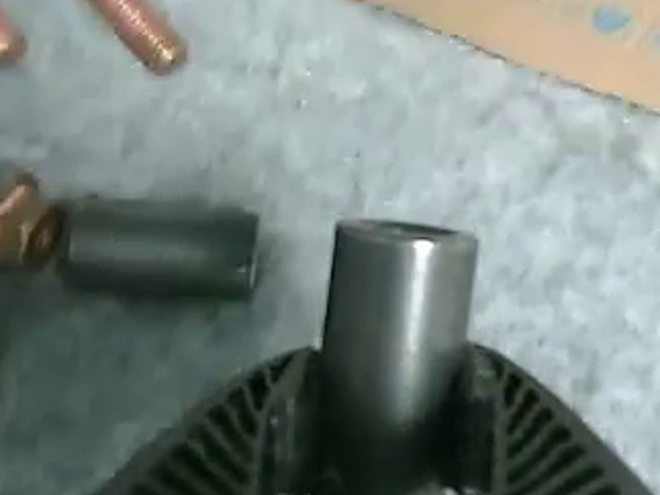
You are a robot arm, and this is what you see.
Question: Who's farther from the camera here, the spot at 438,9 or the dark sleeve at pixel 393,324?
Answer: spot at 438,9

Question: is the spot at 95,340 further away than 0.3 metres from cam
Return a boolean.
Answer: false

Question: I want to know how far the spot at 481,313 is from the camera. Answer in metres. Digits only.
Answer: 0.195

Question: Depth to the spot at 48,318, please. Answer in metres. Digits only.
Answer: 0.182

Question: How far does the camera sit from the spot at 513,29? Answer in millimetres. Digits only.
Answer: 216

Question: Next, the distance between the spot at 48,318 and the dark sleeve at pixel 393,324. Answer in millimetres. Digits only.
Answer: 87

